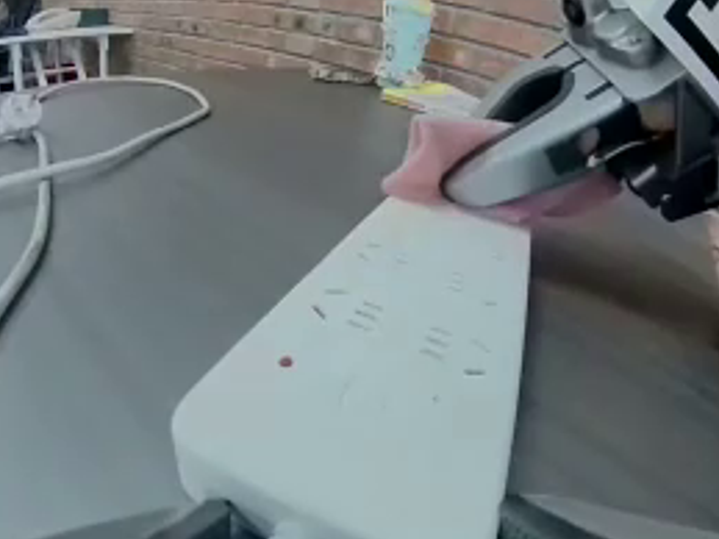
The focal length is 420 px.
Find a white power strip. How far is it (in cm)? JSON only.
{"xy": [378, 384], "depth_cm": 11.9}
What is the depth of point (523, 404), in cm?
16.5
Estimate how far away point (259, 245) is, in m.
0.23
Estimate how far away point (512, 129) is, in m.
0.20
